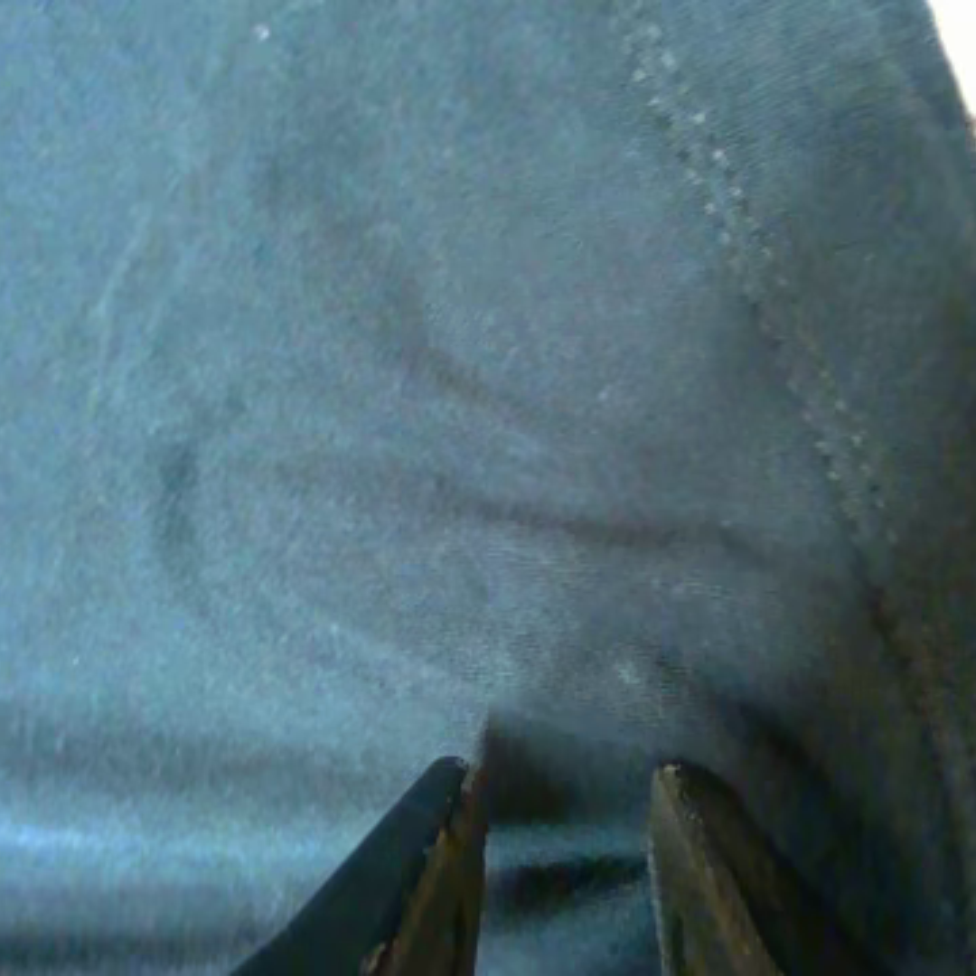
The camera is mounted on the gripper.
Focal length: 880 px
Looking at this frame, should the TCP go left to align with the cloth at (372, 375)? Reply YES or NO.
YES.

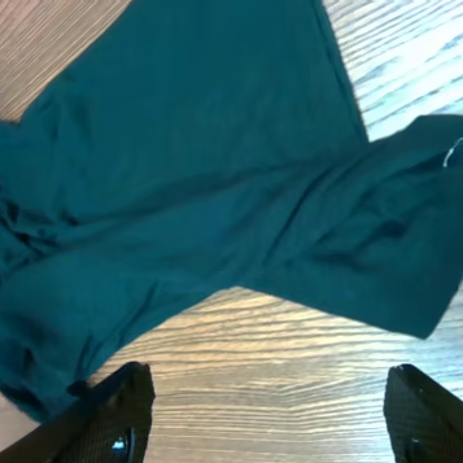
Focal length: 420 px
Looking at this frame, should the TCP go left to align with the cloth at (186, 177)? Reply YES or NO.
YES.

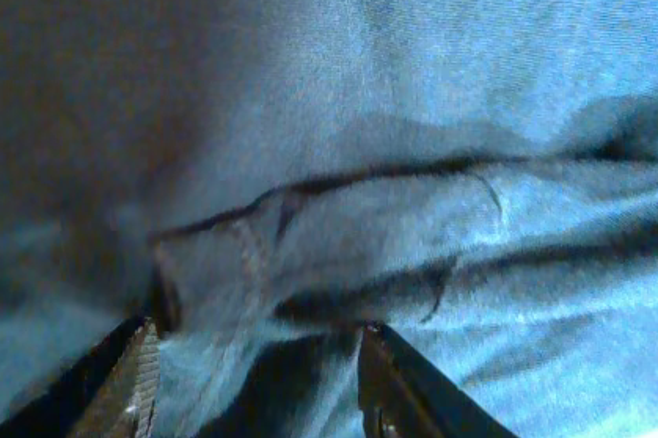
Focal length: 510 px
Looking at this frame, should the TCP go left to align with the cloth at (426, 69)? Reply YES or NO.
NO.

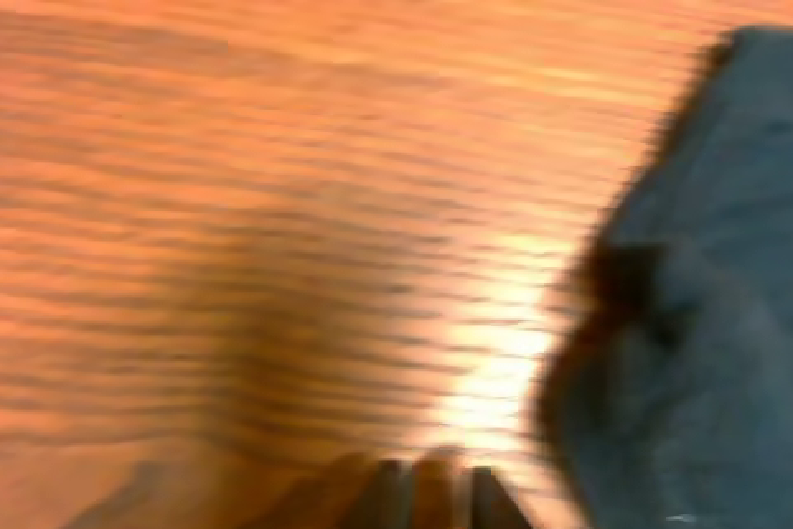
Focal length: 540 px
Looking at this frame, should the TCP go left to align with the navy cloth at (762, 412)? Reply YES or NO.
NO.

